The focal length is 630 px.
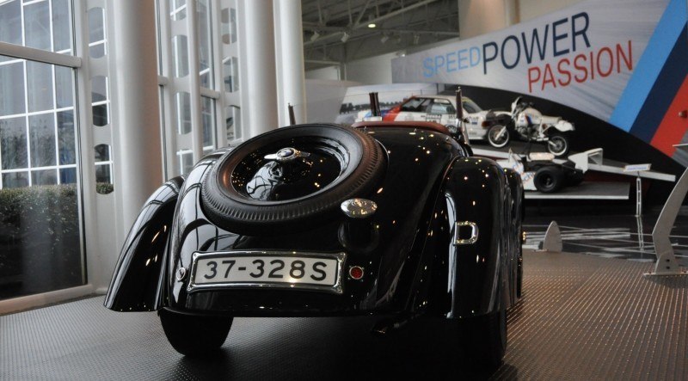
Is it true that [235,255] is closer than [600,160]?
Yes

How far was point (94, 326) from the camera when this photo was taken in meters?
2.99

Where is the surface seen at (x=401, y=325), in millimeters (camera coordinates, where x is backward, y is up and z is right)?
(-1812, -386, 164)

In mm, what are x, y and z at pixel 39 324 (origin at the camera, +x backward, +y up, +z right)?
(-3148, -666, -1510)

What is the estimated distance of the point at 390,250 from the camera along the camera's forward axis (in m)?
1.84

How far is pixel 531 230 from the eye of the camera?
9.30m

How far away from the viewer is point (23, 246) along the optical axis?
4.71m

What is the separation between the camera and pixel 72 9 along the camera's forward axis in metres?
5.26

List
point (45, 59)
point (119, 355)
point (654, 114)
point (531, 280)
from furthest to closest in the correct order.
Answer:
point (654, 114) → point (45, 59) → point (531, 280) → point (119, 355)

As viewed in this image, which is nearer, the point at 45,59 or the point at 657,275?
the point at 657,275

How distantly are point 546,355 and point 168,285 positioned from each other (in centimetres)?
129

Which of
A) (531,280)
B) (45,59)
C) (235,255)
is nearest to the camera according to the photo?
(235,255)

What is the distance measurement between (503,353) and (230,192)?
3.41 feet

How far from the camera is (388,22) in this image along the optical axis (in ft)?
81.9

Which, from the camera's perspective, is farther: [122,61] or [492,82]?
[492,82]

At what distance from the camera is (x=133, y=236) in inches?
86.9

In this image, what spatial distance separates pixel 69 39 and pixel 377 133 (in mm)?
3872

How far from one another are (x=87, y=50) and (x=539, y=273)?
3937 mm

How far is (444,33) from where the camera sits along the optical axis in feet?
81.1

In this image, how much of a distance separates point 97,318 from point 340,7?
815 inches

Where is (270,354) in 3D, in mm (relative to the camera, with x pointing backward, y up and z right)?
(-2316, -600, -269)

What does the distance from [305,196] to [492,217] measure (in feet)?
1.91

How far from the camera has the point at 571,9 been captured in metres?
11.1
